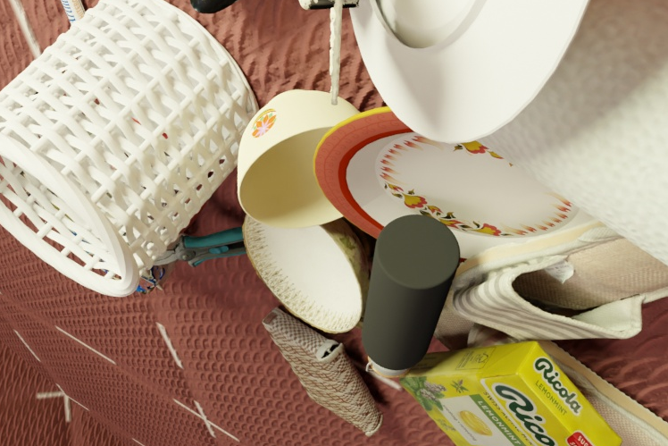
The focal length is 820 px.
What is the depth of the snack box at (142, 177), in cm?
86.4
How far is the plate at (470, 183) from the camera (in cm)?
57.7
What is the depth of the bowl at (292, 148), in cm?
63.4
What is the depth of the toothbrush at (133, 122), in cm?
84.4
